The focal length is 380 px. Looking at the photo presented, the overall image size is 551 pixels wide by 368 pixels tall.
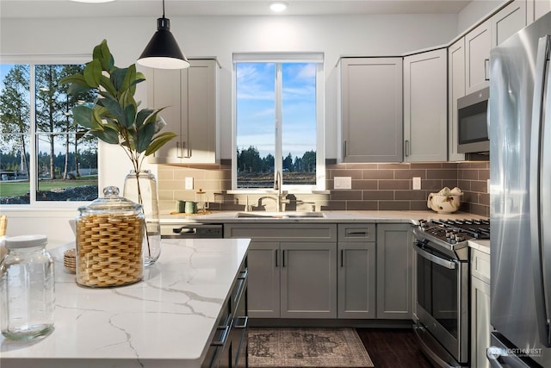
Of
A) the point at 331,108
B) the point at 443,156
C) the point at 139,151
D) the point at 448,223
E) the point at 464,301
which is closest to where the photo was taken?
the point at 139,151

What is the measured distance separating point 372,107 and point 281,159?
1063 millimetres

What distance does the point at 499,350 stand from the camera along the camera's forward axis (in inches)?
64.4

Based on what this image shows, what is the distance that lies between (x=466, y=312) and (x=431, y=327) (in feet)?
1.50

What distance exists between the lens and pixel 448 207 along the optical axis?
135 inches

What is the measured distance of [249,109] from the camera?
3.98m

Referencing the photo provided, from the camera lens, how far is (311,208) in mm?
3816

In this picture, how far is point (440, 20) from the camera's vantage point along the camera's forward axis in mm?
3762

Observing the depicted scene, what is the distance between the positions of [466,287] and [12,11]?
15.0 feet

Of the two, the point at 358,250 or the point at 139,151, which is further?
the point at 358,250

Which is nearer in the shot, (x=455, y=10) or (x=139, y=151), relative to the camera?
(x=139, y=151)

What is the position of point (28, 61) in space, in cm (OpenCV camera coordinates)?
(-255, -126, 398)

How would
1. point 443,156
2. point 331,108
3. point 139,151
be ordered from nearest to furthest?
point 139,151
point 443,156
point 331,108

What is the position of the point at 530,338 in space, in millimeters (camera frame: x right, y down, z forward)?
(928, 560, 1398)

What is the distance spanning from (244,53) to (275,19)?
1.50 ft

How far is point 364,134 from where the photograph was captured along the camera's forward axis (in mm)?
3465

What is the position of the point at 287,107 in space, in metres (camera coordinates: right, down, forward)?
(0.13, -0.79, 3.97)

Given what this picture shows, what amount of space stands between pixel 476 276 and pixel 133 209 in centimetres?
187

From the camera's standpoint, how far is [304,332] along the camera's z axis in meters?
3.17

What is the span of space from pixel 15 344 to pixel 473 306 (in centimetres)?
218

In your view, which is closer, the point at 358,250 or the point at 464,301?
the point at 464,301

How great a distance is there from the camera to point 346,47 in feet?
12.5

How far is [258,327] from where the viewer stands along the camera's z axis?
3.26 m
